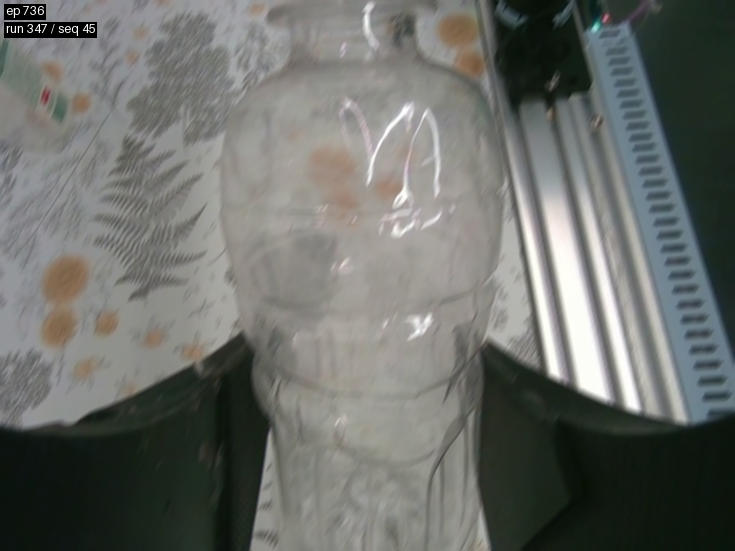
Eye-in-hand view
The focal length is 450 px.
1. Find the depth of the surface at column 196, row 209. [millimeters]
380 mm
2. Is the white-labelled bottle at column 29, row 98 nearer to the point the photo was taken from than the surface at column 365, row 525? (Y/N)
N
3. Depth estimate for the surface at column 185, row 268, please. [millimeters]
364 mm
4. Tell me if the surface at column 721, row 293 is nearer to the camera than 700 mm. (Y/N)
Y
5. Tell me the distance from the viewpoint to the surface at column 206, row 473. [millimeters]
90 mm
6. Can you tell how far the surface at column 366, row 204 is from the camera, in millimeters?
74 mm
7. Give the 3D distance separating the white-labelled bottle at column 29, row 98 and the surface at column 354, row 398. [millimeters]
423 mm
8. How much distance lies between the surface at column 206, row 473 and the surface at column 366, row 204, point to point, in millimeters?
62 mm
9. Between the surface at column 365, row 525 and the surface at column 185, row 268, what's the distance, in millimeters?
314 mm
